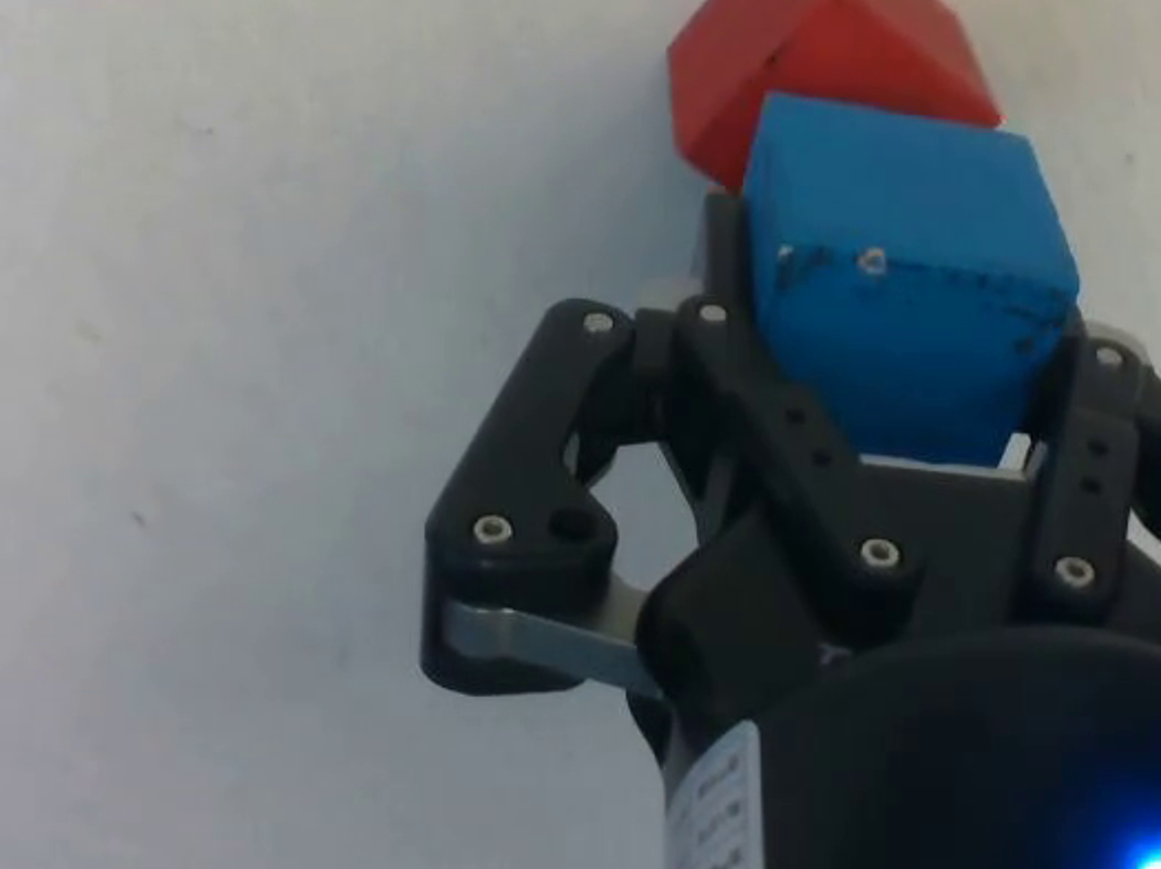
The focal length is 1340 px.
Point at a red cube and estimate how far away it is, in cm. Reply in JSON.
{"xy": [821, 34], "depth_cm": 26.4}
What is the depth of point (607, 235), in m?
0.35
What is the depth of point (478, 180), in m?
0.34
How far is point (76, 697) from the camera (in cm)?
46.4
